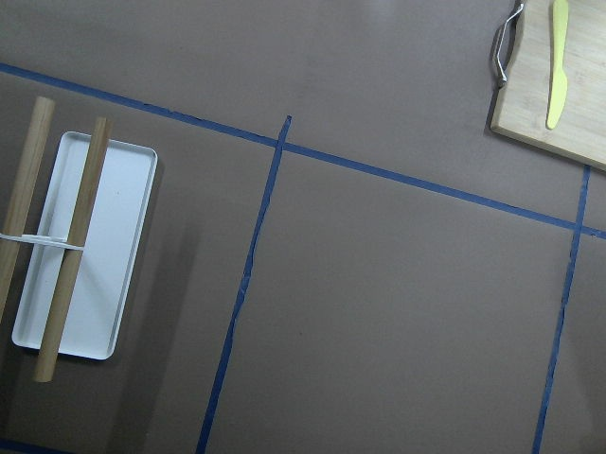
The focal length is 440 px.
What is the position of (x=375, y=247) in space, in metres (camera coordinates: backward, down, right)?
(-0.536, 0.022, 0.088)

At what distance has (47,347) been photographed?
0.386 metres

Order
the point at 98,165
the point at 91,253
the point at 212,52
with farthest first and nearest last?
the point at 212,52
the point at 91,253
the point at 98,165

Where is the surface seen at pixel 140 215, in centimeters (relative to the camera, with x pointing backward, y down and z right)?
(-50.4, -1.7, -18.6)

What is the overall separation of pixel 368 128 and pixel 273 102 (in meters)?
0.122

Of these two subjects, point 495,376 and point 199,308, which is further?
point 495,376

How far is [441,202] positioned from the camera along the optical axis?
55.1 centimetres

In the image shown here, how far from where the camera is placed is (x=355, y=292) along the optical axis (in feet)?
1.734

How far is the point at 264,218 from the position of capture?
522mm

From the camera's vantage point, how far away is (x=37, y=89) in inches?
19.78

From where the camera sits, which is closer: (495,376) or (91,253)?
(91,253)

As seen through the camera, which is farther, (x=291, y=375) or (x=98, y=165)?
(x=291, y=375)

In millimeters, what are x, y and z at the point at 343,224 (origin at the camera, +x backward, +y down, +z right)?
(-533, -6, 48)

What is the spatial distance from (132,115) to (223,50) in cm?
13.5

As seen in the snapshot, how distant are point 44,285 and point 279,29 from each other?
1.329 feet

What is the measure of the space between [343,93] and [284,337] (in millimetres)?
305

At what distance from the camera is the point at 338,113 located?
1.783 feet

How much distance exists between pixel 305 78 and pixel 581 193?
0.390m

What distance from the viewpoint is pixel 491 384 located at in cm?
54.0

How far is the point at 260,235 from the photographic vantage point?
0.520m

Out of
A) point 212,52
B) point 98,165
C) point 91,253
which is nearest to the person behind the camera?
point 98,165

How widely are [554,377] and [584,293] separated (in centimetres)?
11.5

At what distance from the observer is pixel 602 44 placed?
0.580m
